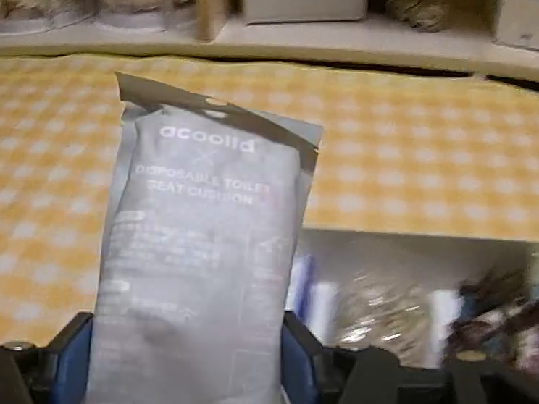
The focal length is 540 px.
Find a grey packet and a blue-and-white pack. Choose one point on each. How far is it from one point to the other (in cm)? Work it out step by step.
Grey packet: at (201, 253), depth ≈ 13.3 cm
Blue-and-white pack: at (306, 289), depth ≈ 34.7 cm
Offset in the image plane ≈ 8.9 cm
Depth offset = 34.7 - 13.3 = 21.4 cm
Straight-line distance = sqrt(offset in the image plane^2 + depth offset^2) = sqrt(8.9^2 + 21.4^2) = 23.2 cm
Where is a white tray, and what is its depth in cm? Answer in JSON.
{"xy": [432, 253], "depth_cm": 35.9}
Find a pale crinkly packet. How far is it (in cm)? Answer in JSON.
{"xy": [374, 303], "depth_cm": 33.1}
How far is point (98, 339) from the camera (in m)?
0.123
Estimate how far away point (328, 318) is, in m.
0.358
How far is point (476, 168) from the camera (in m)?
0.478
